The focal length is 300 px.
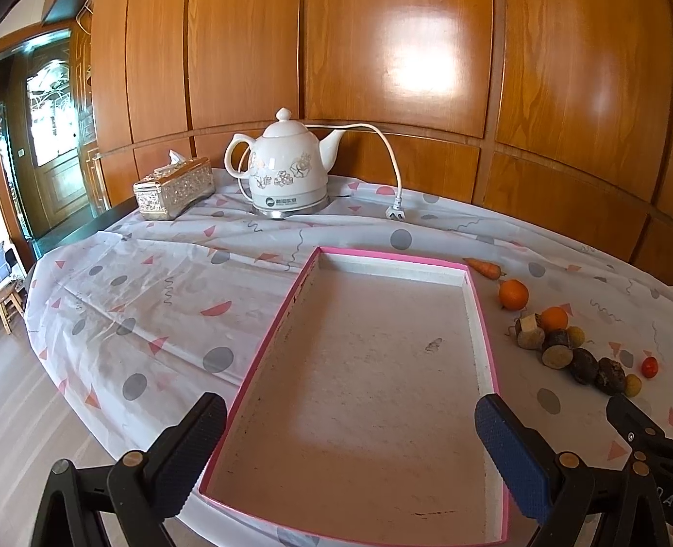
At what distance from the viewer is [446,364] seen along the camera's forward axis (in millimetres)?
250

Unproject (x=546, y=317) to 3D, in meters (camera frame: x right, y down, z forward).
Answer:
(0.236, 0.043, 0.273)

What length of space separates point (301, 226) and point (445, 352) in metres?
0.296

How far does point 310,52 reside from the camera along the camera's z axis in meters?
0.504

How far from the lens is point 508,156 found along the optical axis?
0.460 m

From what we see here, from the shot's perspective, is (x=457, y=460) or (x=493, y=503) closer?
(x=493, y=503)

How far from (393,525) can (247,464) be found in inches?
4.31

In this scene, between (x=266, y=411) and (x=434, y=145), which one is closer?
(x=266, y=411)

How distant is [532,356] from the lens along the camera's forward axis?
258 millimetres

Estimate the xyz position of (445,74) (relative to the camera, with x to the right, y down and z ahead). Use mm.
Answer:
(190, -370, 430)

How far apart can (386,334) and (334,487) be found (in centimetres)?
15.5

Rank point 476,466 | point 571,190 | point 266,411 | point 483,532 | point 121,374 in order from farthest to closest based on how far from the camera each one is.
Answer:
point 571,190, point 121,374, point 266,411, point 476,466, point 483,532

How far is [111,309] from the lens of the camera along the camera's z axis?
32.7cm

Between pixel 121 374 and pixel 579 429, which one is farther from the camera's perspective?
pixel 121 374

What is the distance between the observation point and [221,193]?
67.7 cm

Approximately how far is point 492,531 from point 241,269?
15.42 inches

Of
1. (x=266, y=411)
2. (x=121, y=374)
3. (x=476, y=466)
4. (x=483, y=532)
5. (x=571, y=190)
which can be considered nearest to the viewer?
(x=483, y=532)

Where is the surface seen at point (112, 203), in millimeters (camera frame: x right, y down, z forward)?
(-1109, -381, 1151)

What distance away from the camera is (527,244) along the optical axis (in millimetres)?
461

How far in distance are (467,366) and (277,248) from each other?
0.994 feet

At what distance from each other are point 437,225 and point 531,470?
476 millimetres

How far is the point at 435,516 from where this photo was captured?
0.138 metres

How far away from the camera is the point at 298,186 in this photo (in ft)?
1.674
